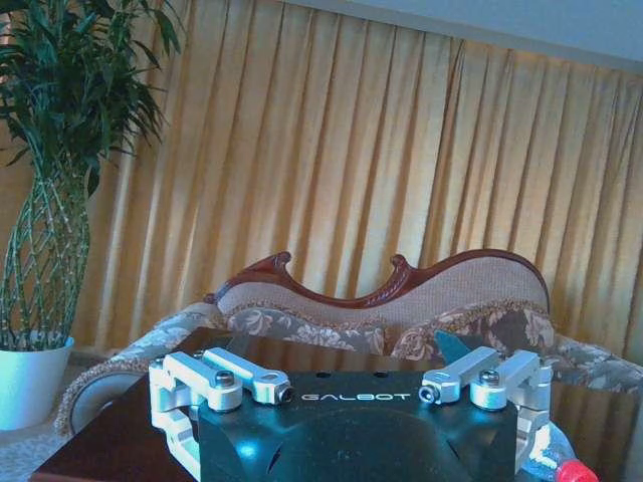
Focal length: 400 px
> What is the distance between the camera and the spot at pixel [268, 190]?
244 centimeters.
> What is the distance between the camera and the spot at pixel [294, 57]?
242 centimeters.
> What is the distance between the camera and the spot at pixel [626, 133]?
258 centimeters.
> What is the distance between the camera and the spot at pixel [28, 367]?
162 centimeters.
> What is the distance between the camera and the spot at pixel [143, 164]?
239 centimeters.
